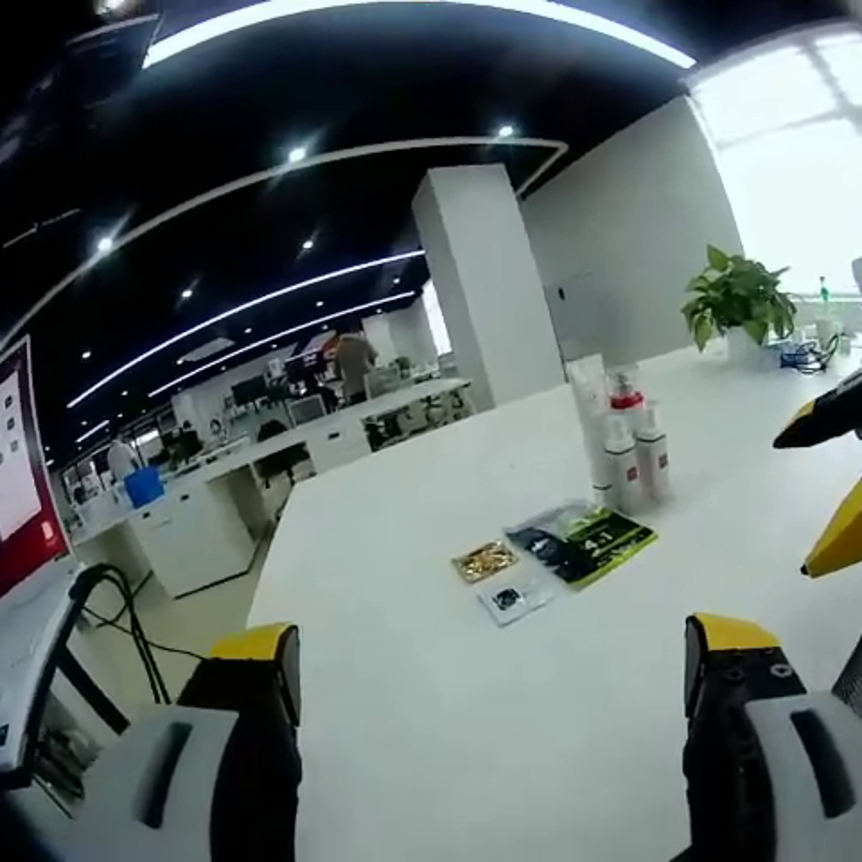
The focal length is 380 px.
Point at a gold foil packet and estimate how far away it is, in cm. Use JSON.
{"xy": [491, 557], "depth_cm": 42.1}
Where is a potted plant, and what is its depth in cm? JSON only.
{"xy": [738, 297], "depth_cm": 83.8}
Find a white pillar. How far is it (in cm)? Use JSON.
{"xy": [471, 225], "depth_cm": 259.4}
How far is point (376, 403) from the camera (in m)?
2.96
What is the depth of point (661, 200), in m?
2.14
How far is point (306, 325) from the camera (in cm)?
523.2
